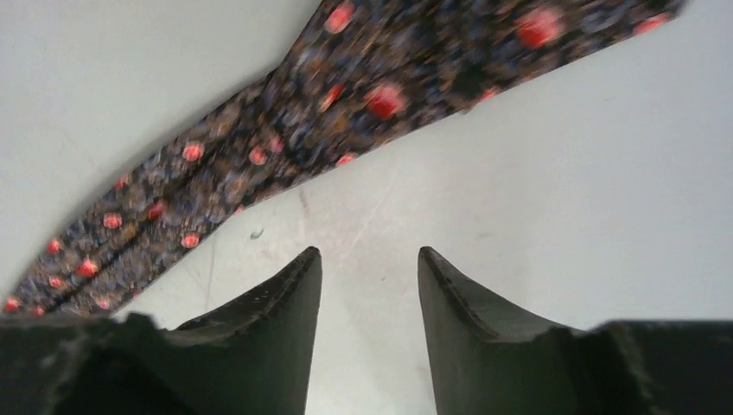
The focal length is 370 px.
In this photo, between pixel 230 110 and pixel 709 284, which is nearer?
pixel 230 110

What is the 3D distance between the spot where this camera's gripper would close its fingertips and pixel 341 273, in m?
0.14

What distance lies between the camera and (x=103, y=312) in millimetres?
302

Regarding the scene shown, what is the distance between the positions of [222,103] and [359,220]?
4.42 inches

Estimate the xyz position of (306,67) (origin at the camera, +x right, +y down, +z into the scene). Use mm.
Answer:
(-34, -76, 199)

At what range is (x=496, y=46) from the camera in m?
0.19

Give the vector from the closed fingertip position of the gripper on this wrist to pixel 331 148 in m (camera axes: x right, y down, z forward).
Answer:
(-0.022, -0.053, 0.068)

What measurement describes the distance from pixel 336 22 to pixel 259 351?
0.562ft

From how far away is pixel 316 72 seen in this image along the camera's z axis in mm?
199

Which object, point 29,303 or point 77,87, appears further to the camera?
point 29,303

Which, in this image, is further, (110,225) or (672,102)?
(110,225)

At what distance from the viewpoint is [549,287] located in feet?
0.90

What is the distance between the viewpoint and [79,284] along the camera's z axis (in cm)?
28.8

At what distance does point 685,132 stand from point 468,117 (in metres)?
0.13

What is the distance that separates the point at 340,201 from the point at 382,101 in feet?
0.24

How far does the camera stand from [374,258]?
27.1 centimetres

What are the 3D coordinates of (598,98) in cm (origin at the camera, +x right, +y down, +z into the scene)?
(12.8, -6.2, 20.6)

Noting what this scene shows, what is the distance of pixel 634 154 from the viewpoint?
0.22 metres

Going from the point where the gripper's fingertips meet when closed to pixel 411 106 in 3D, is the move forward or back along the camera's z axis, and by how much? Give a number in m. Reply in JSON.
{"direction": "forward", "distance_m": 0.055}

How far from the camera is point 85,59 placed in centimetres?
21.1

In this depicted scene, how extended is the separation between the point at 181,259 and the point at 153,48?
15.0 centimetres

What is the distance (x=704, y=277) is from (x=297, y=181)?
0.29 metres

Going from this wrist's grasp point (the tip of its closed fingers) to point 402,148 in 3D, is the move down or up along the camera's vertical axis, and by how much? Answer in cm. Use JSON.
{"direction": "up", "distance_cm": 5.4}

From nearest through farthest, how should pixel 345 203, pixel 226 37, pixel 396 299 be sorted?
pixel 226 37
pixel 345 203
pixel 396 299

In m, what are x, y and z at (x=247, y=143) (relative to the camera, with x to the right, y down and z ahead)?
(-0.072, -0.038, 0.220)

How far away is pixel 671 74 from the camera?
0.651 ft

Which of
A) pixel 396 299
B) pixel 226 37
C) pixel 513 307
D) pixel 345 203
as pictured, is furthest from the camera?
pixel 396 299
